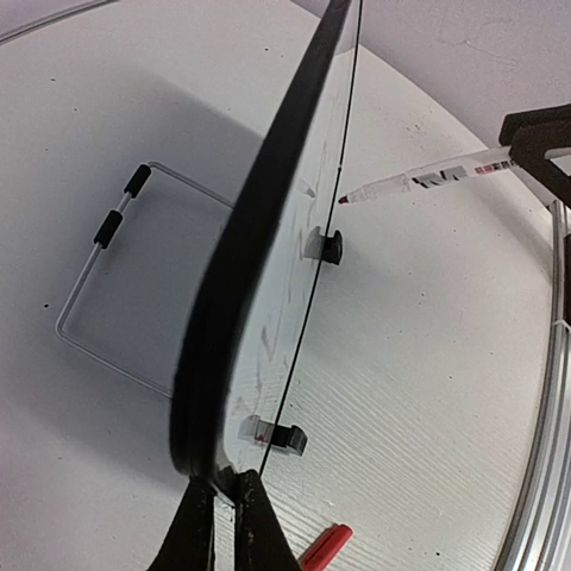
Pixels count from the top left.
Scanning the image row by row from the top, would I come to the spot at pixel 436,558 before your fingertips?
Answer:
no
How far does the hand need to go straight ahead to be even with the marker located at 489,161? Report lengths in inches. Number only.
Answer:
3.7
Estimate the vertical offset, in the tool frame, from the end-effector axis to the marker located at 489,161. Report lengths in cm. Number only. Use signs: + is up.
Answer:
+7.0
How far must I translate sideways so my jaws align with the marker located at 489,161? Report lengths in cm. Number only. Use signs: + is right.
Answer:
+11.3
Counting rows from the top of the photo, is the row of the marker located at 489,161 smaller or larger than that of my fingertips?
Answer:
smaller
